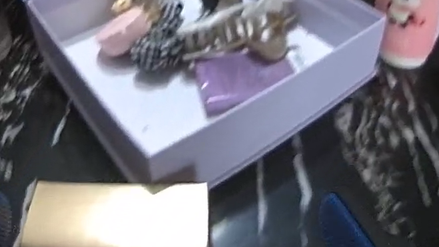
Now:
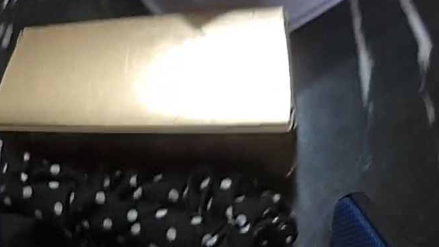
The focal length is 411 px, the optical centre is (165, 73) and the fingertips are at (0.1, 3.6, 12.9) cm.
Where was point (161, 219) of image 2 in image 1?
out of view
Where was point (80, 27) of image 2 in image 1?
[77, 187]
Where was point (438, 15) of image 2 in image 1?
[320, 171]
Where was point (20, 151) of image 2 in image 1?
out of view
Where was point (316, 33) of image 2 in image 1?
[230, 187]
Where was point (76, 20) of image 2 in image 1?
[69, 176]
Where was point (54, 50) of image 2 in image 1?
[60, 201]
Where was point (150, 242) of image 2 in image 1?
out of view
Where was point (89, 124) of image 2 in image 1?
out of view
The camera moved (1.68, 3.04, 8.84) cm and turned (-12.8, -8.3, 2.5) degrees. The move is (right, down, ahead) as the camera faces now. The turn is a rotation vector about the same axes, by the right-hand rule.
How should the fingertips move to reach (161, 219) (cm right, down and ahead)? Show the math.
Match in image 1: out of view, so can't triangulate
Depth: about 11.5 cm
Right of the camera: about -0.1 cm
Down from the camera: about 4.3 cm
From the fingertips = (right, down, depth) - fingertips = (-0.1, 4.3, 11.5) - (0.1, 3.6, 12.9) = (-0.2, 0.7, -1.4) cm
If I closed now, would that point be between the fingertips? yes
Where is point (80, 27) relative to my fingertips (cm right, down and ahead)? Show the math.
Match in image 1: (77, 187)
Lens distortion: too large to triangulate
Depth: about 14.5 cm
Right of the camera = (x - centre x) * depth / focal length = (80 - 165) * 14.5 / 411 = -3.0 cm
Down from the camera = (y - centre y) * depth / focal length = (27 - 73) * 14.5 / 411 = -1.6 cm
From the fingertips = (right, down, depth) - fingertips = (-3.0, -1.6, 14.5) - (0.1, 3.6, 12.9) = (-3.1, -5.2, 1.6) cm
If I closed now, would that point be between the fingertips? no
